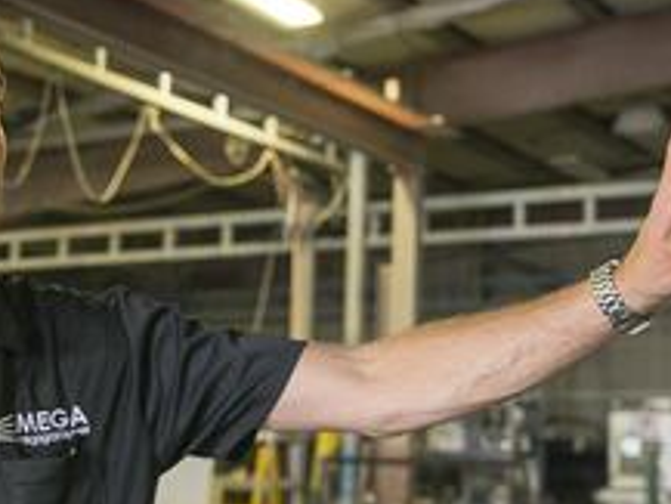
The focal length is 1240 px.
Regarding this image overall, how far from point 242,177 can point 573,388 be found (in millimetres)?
11567

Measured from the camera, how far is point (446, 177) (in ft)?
43.4

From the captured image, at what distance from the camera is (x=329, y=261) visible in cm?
1730

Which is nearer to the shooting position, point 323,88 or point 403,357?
point 403,357

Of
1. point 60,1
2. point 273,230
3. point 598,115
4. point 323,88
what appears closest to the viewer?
point 60,1

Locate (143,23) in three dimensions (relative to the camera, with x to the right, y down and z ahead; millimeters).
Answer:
(-921, -1096, 5961)

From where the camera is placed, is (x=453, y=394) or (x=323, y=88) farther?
(x=323, y=88)

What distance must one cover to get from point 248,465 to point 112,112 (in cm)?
399

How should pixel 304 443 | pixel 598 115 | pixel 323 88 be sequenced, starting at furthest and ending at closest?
pixel 598 115 → pixel 304 443 → pixel 323 88

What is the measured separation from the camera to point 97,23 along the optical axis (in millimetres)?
5680

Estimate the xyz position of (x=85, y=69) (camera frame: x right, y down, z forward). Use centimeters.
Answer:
(-135, -98, 666)

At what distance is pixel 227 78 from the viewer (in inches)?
257

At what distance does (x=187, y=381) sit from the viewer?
181cm

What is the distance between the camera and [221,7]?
7.03 meters

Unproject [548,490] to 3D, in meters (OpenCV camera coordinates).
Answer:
(2.63, 2.94, 15.26)

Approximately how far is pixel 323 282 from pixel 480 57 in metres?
10.2

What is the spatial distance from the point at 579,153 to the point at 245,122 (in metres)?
4.51

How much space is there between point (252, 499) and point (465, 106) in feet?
14.7

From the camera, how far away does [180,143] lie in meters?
9.48

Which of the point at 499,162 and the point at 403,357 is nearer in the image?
the point at 403,357

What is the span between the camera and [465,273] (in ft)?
61.5

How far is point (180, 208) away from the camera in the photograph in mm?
14204

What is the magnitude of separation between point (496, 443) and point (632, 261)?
8.56 meters
